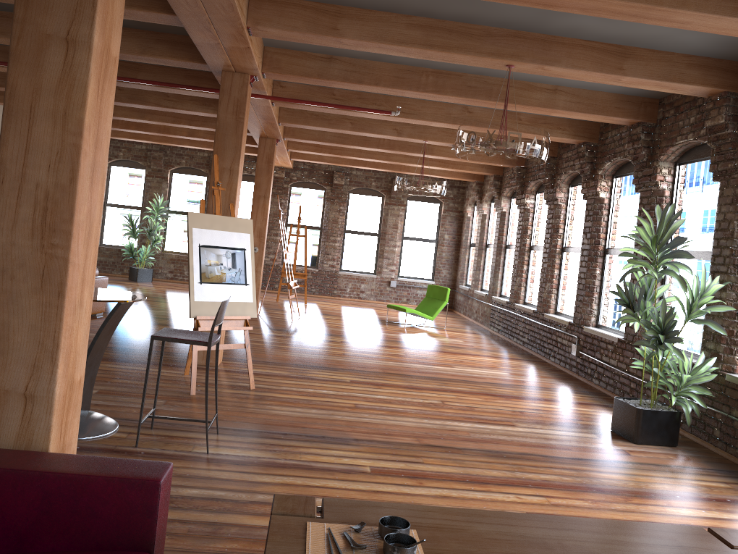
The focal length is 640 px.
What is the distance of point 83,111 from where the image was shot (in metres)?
2.29

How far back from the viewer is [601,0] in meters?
3.93

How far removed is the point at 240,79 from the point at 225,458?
4.08 m

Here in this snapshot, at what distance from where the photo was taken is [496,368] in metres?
8.58

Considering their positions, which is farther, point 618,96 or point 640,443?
point 618,96

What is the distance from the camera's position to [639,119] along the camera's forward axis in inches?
275

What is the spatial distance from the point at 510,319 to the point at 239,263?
22.2 feet

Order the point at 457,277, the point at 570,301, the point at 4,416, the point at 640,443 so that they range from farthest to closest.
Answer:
the point at 457,277 → the point at 570,301 → the point at 640,443 → the point at 4,416

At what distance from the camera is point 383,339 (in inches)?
396

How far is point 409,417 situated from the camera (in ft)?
18.4

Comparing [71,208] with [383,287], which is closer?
[71,208]

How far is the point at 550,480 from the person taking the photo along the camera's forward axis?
4403 millimetres

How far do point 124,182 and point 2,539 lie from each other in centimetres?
1472

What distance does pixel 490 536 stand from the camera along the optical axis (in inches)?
83.9

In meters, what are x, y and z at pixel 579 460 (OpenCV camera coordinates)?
(1.59, 1.39, 4.92)

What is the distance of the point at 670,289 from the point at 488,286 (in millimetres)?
7005

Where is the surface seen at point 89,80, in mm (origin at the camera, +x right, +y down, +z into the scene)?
(-1013, -710, 2289)

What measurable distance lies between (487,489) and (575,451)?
1373 mm

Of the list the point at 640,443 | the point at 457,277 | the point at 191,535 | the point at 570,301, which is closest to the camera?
the point at 191,535

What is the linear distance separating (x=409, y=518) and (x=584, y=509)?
2186mm

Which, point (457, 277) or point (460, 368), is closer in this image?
point (460, 368)

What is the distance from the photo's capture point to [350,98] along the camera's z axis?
321 inches

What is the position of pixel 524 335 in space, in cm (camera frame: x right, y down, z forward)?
(260, 97, 1073)
